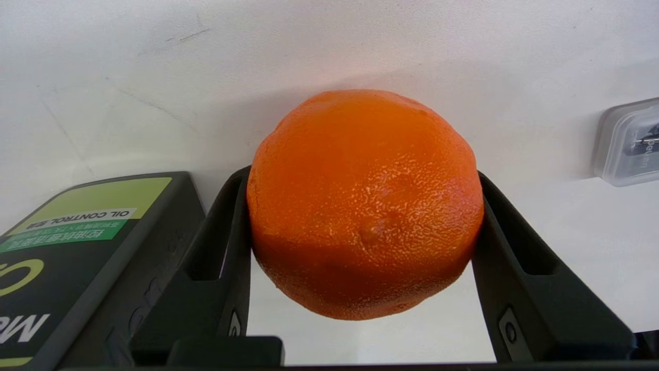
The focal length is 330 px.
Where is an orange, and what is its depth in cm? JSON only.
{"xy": [365, 204], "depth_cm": 8.0}
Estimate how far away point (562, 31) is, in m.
0.131
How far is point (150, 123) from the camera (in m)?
0.142
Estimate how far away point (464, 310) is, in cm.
21.6
